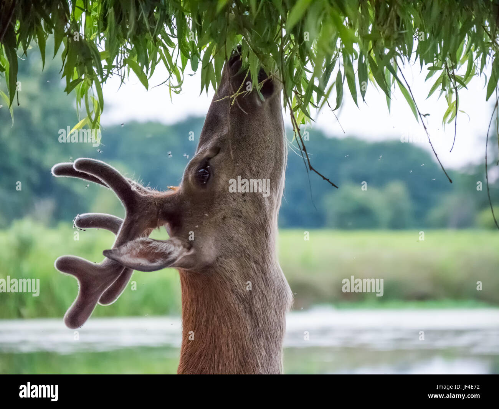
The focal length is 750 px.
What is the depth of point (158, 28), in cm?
141.3
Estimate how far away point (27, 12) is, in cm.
140.6
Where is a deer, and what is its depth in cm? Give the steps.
Pixel: (204, 235)
Edges: (184, 373), (231, 56)
Apparent size = √((231 − 184)² + (373 − 56)²) = 320 px
Real size ≈ 64.4 cm
Depth = focal length × real size / apparent size = 750 × 64.4 / 320 = 150.9 cm
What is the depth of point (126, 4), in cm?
137.3
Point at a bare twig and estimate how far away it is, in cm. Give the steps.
Pixel: (422, 121)
Edges: (396, 60), (451, 182)
Apparent size = √((451 − 396)² + (182 − 60)²) = 134 px
Real size ≈ 24.5 cm
Depth = focal length × real size / apparent size = 750 × 24.5 / 134 = 137.1 cm
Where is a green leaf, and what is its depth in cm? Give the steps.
Pixel: (351, 78)
Edges: (346, 56), (357, 106)
Apparent size = √((357 − 346)² + (106 − 56)²) = 51 px
Real size ≈ 9.4 cm
Depth = focal length × real size / apparent size = 750 × 9.4 / 51 = 138.2 cm
